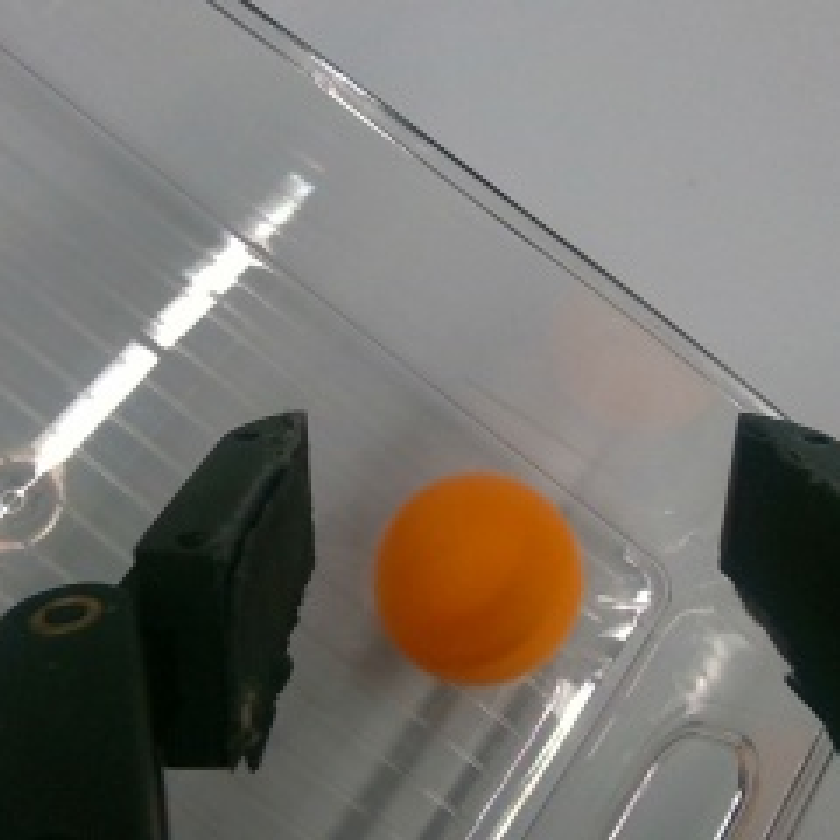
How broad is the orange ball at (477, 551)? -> 1.8 inches
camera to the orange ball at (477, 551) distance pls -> 6.5 inches
